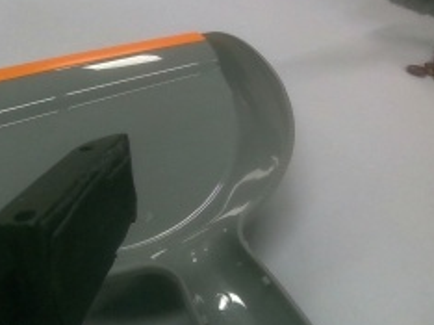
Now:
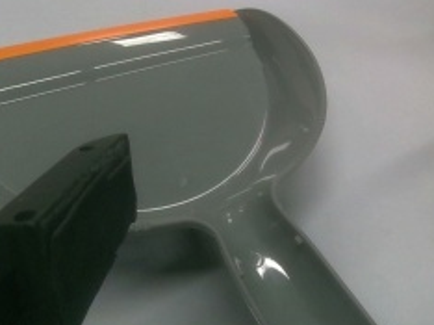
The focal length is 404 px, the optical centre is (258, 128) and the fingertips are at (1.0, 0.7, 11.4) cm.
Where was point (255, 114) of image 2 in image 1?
[223, 143]
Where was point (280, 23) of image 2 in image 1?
[247, 46]
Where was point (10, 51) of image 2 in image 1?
out of view
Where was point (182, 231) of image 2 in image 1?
[139, 280]
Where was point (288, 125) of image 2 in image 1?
[256, 154]
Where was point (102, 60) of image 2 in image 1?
[75, 86]
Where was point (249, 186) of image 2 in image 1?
[214, 222]
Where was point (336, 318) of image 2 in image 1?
out of view
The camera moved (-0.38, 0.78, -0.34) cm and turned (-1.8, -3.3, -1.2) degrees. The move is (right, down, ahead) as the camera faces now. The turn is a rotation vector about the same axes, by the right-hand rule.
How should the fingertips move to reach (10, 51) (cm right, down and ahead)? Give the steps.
In image 1: out of view, so can't triangulate
Depth by eye ≈ 20.7 cm
Right of the camera = (x − centre x) × depth / focal length = (10 − 258) × 20.7 / 404 = -12.7 cm
Down from the camera = (y − centre y) × depth / focal length = (51 − 128) × 20.7 / 404 = -3.9 cm
Offset = (right, down, depth) − fingertips = (-12.7, -3.9, 20.7) − (1.0, 0.7, 11.4) = (-13.7, -4.6, 9.3) cm
Would closing now pinch that exact spot? no
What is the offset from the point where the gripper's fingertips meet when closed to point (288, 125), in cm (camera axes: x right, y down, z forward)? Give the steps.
In image 1: (256, 154)
Lens distortion: small
Corrected for the turn = (256, 154) rotated by (1.8, 3.3, 1.2) degrees = (279, 141)
Disparity in y = 141 − 125 = 16 px
Pixels from centre = 141 − 128 = 13 px
Depth = (focal length × move down − pixels from centre × move ahead) / disparity = (404 × 0.78 − 13 × (-0.34)) / 16 = (315.12 − (-4.42)) / 16 = 319.54 / 16 = 20.0 cm
Right of the camera = (x − centre x) × depth / focal length = (288 − 258) × 20.0 / 404 = 1.5 cm
Down from the camera = (y − centre y) × depth / focal length = (125 − 128) × 20.0 / 404 = -0.1 cm
Offset = (right, down, depth) − fingertips = (1.5, -0.1, 20.0) − (1.0, 0.7, 11.4) = (0.5, -0.8, 8.6) cm
Would closing now pinch that exact spot? no
